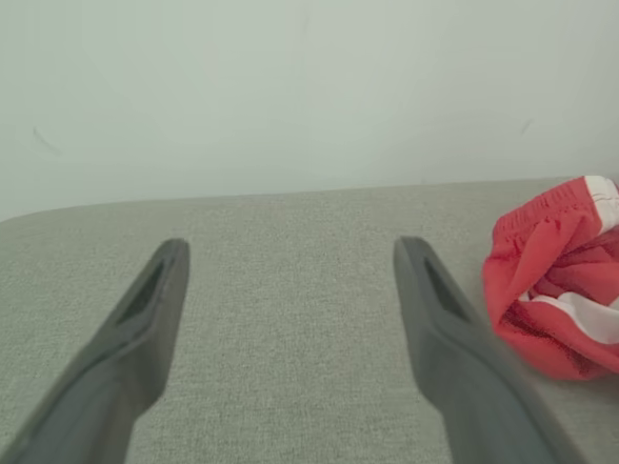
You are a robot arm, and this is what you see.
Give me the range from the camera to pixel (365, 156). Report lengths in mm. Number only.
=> 629
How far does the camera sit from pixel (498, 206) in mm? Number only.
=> 431
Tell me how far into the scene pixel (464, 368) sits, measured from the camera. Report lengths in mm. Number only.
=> 80
